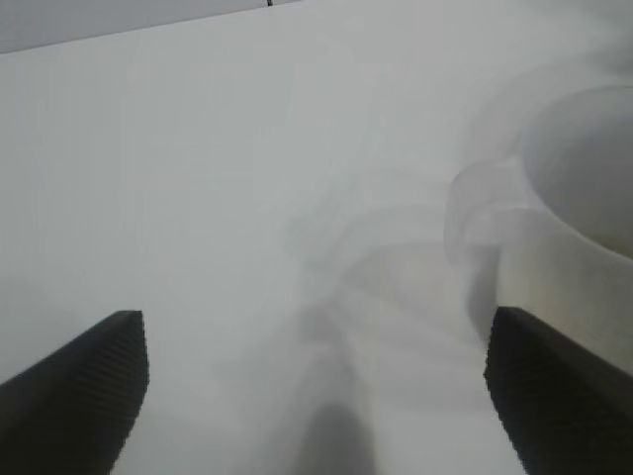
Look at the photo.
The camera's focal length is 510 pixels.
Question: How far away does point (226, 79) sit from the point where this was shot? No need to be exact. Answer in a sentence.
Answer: From the lens, point (226, 79) is about 0.33 meters away.

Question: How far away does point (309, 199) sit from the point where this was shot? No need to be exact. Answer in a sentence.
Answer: From the lens, point (309, 199) is about 0.26 meters away.

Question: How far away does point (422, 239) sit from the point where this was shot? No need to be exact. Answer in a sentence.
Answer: From the lens, point (422, 239) is about 0.23 meters away.

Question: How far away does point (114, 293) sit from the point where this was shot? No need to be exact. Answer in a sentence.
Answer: From the lens, point (114, 293) is about 0.23 meters away.

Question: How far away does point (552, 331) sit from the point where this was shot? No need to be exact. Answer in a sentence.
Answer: From the lens, point (552, 331) is about 0.11 meters away.

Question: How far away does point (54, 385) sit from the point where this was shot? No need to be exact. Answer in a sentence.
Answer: From the lens, point (54, 385) is about 0.09 meters away.

